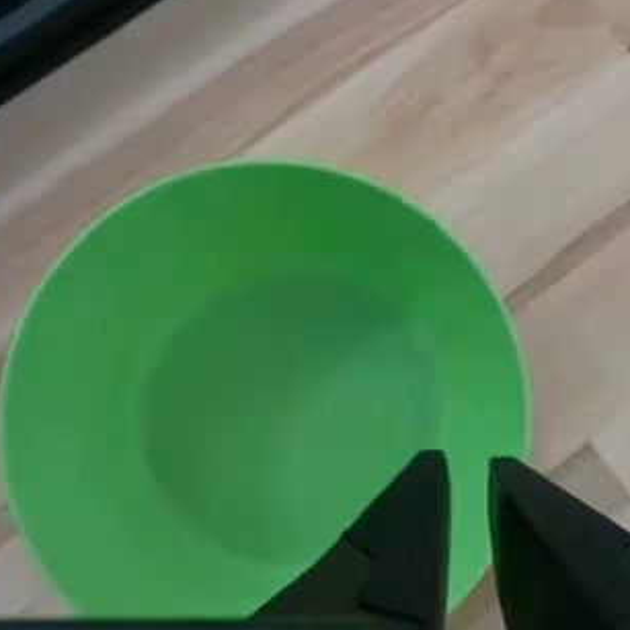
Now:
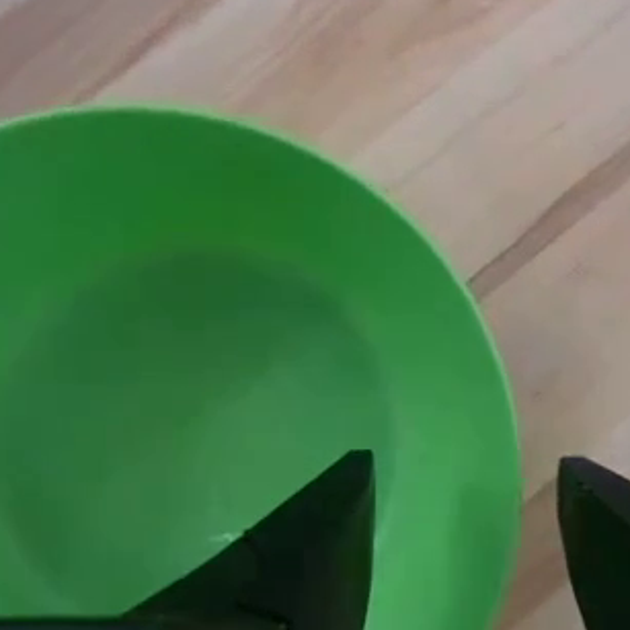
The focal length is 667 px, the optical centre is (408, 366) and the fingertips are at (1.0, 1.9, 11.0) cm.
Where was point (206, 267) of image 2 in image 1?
[307, 281]
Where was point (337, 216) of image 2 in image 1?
[408, 243]
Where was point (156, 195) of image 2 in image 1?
[281, 226]
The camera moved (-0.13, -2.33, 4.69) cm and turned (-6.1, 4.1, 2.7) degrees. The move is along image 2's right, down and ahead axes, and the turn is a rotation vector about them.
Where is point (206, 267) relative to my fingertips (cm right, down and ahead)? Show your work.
In image 1: (307, 281)
Lens distortion: small
Corrected for the turn = (307, 281) rotated by (6.1, -4.1, -2.7) degrees = (249, 212)
Disparity in y = 212 - 267 = -55 px
Pixels from centre = 212 - 366 = -154 px
Depth = (focal length · move down - pixels from centre · move ahead) / disparity = (667 · (-2.33) - (-154) · 4.69) / (-55) = (-1554.11 - (-722.26)) / (-55) = -831.85 / (-55) = 15.1 cm
Right of the camera = (x - centre x) · depth / focal length = (206 - 408) · 15.1 / 667 = -4.6 cm
Down from the camera = (y - centre y) · depth / focal length = (267 - 366) · 15.1 / 667 = -2.2 cm
From the fingertips = (right, down, depth) - fingertips = (-4.6, -2.2, 15.1) - (1.0, 1.9, 11.0) = (-5.6, -4.1, 4.1) cm
Would the fingertips close on that exact spot? no
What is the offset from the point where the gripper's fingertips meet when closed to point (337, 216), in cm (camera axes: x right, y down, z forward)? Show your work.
In image 1: (408, 243)
Lens distortion: small
Corrected for the turn = (408, 243) rotated by (6.1, -4.1, -2.7) degrees = (352, 169)
Disparity in y = 169 - 216 = -47 px
Pixels from centre = 169 - 366 = -197 px
Depth = (focal length · move down - pixels from centre · move ahead) / disparity = (667 · (-2.33) - (-197) · 4.69) / (-47) = (-1554.11 - (-923.93)) / (-47) = -630.18 / (-47) = 13.4 cm
Right of the camera = (x - centre x) · depth / focal length = (337 - 408) · 13.4 / 667 = -1.4 cm
Down from the camera = (y - centre y) · depth / focal length = (216 - 366) · 13.4 / 667 = -3.0 cm
From the fingertips = (right, down, depth) - fingertips = (-1.4, -3.0, 13.4) - (1.0, 1.9, 11.0) = (-2.4, -4.9, 2.4) cm
Would the fingertips close on that exact spot? no
